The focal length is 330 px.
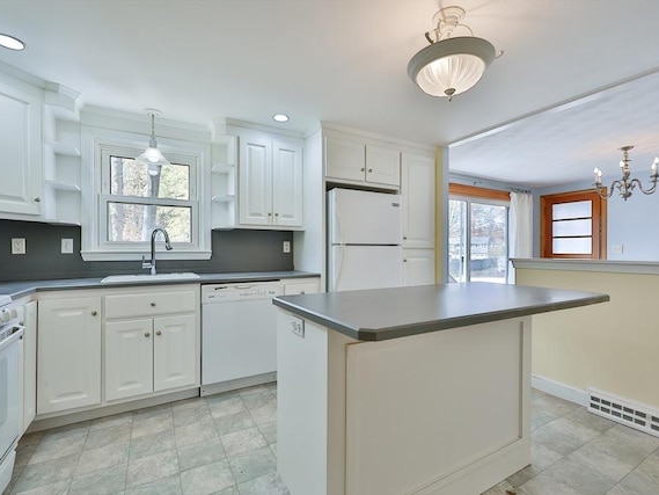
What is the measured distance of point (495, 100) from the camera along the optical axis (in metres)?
2.39

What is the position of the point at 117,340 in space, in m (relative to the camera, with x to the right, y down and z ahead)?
(-1.44, 0.63, 2.28)

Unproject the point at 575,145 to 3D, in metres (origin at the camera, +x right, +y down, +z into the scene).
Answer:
(2.76, -1.14, 3.55)

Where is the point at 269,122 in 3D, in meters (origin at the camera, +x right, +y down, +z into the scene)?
(-0.52, -1.10, 2.88)

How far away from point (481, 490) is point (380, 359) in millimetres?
918

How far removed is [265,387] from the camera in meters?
2.74

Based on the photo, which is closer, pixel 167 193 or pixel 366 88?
pixel 366 88

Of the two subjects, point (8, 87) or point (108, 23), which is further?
point (8, 87)

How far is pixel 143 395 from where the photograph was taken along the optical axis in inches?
93.1

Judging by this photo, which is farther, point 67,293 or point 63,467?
point 67,293

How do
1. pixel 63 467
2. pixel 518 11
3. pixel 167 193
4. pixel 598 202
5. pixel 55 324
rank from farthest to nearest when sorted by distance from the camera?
pixel 598 202 → pixel 167 193 → pixel 55 324 → pixel 63 467 → pixel 518 11

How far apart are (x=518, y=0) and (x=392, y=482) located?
2.14 meters

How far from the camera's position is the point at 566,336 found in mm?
2530

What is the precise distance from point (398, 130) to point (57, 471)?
3307 millimetres

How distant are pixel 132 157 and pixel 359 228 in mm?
2030

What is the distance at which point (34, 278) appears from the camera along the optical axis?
251 cm

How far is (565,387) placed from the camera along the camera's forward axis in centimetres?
249

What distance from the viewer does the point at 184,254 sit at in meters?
2.99

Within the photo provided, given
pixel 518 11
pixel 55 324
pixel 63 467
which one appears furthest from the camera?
pixel 55 324

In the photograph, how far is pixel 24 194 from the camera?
216cm

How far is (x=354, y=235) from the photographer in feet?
9.41

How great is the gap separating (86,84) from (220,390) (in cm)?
240

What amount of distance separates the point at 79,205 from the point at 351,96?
2269mm
